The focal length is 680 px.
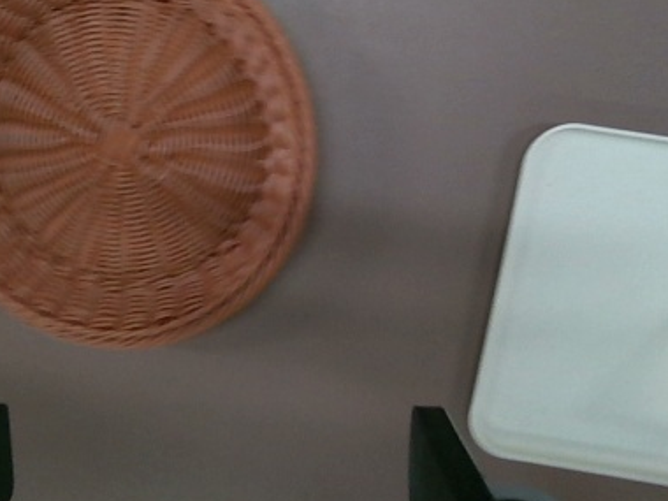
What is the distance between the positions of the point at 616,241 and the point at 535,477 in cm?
20.2

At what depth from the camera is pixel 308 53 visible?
0.49 metres

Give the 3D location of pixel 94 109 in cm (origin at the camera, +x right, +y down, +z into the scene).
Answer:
(-18.1, -10.6, 49.4)

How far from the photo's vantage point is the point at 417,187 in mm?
521

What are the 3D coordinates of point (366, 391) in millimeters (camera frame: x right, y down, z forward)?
(25, 112, 565)

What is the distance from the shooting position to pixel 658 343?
1.805 feet

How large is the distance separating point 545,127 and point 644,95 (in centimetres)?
7.1

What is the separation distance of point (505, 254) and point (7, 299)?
37.4 centimetres

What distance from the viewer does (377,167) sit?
1.697ft

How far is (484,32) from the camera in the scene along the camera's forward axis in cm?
49.2

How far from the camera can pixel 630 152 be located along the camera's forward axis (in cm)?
51.2

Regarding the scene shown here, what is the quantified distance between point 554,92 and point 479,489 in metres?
0.43

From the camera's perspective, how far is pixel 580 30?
1.614 feet

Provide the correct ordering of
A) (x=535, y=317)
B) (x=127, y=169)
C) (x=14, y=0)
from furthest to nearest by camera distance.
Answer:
(x=535, y=317) → (x=127, y=169) → (x=14, y=0)

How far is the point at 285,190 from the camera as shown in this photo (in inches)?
18.53

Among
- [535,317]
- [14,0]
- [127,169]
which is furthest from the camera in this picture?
[535,317]

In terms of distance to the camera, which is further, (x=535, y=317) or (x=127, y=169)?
(x=535, y=317)

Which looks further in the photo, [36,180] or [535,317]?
[535,317]

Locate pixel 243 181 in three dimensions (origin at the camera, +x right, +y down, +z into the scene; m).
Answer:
(-0.068, -0.052, 0.505)

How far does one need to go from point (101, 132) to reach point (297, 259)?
180 millimetres

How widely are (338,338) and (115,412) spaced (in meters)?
0.20

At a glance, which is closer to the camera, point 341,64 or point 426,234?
point 341,64

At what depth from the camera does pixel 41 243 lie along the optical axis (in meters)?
0.52
